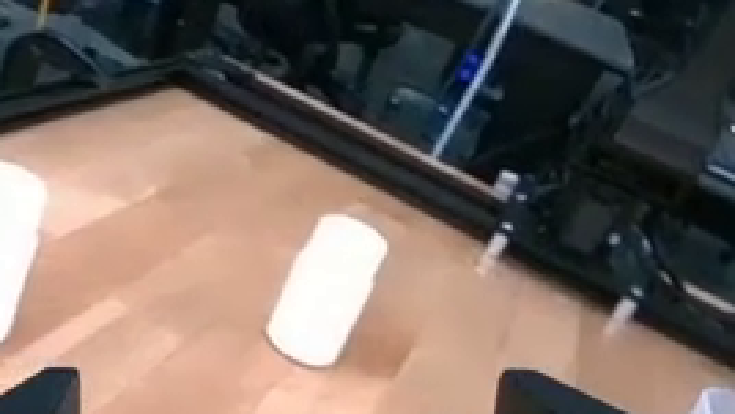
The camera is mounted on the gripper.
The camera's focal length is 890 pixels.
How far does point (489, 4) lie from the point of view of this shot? Somewhere near 111.5 cm.
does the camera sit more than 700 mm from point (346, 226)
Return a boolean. false
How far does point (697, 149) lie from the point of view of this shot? 69.6 cm.
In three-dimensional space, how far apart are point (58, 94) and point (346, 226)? roughly 28.8 cm
